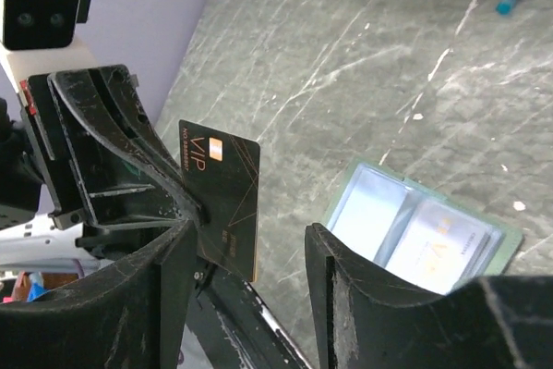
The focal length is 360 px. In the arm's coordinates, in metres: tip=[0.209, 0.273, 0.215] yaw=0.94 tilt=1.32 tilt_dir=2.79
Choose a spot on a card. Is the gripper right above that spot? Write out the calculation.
Card: at (225, 195)
Spot straight below the gripper: (449, 260)
Offset right in the image ≈ -0.038 m
Offset up in the image ≈ 0.024 m
Image right, in the arm's axes = (cos(yaw), sin(yaw)) = (cos(0.94), sin(0.94)) = (0.590, 0.808)
Image up, in the arm's axes = (-sin(yaw), cos(yaw)) = (-0.808, 0.590)
Move = offset right × image right + offset up × image up = -0.038 × (0.590, 0.808) + 0.024 × (-0.808, 0.590) = (-0.042, -0.017) m
Goal = tip + move = (0.209, 0.273) + (-0.042, -0.017) = (0.167, 0.256) m
Length of the move = √((-0.042)² + (-0.017)²) = 0.045 m
Lined up (within 0.02 m)? 0.045 ≥ 0.02, so no
